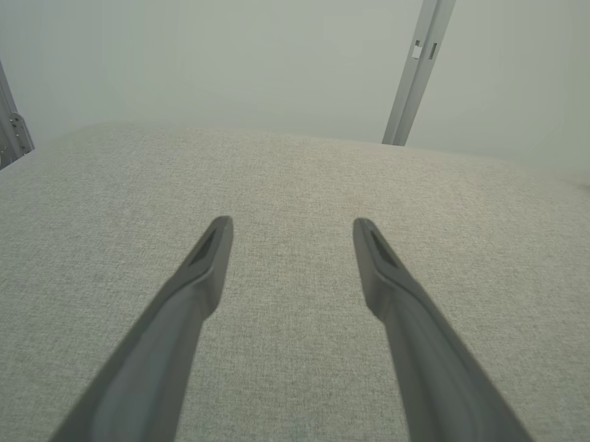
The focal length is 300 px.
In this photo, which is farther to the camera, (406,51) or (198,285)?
(406,51)

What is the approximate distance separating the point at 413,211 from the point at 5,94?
3.219 ft

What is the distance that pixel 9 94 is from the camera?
694mm

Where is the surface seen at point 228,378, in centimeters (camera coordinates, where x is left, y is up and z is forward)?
(3.9, -9.3, 17.7)

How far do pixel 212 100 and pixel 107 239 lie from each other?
0.587 metres

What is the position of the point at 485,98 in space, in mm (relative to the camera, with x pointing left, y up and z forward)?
(-485, 312, 758)

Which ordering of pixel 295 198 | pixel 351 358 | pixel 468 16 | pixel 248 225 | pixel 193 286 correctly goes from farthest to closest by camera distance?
pixel 468 16 → pixel 295 198 → pixel 248 225 → pixel 351 358 → pixel 193 286

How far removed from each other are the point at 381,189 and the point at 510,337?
18.4 cm

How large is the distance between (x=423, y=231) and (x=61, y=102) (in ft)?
2.928

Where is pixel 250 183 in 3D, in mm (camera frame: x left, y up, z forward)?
(49, 42, 327)

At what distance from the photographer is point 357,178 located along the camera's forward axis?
0.362 m

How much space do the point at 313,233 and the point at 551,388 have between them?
0.643 feet

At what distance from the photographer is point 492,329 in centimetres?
22.1

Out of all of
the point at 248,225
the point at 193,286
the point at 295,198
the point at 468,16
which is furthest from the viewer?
the point at 468,16

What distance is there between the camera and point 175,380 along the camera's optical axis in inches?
2.59

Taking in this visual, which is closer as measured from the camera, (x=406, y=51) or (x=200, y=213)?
(x=200, y=213)

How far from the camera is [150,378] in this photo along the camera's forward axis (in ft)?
0.193

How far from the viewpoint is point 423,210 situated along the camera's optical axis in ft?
1.058

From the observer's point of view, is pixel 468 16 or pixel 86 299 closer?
pixel 86 299

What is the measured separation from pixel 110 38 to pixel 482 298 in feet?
2.767

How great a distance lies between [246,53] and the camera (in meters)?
0.673

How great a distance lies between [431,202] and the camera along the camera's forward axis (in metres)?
0.336

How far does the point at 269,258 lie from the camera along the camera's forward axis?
9.60 inches
